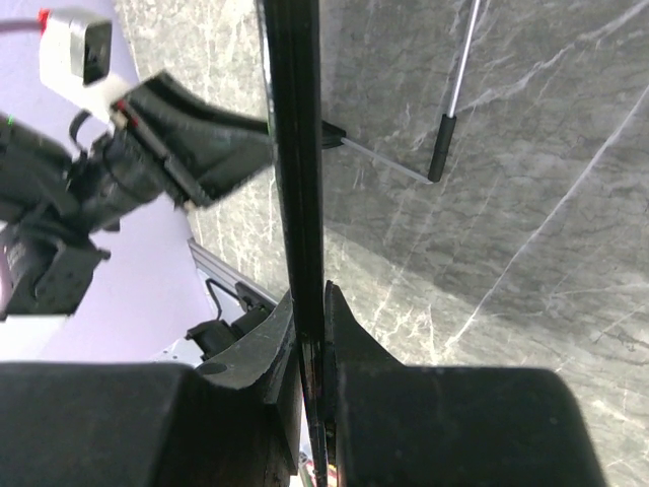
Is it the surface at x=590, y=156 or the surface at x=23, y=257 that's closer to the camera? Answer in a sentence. The surface at x=590, y=156 is closest.
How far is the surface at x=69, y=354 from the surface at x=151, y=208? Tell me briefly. ~32.5 centimetres
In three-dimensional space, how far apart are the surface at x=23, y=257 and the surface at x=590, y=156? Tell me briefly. roughly 41.3 centimetres
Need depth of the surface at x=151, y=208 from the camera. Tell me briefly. Roughly 79.1 centimetres from the viewpoint.
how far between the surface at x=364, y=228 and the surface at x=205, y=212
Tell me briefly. Estimated: 41.3 centimetres.
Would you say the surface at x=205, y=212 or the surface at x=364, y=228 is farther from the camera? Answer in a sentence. The surface at x=205, y=212, it's more distant.
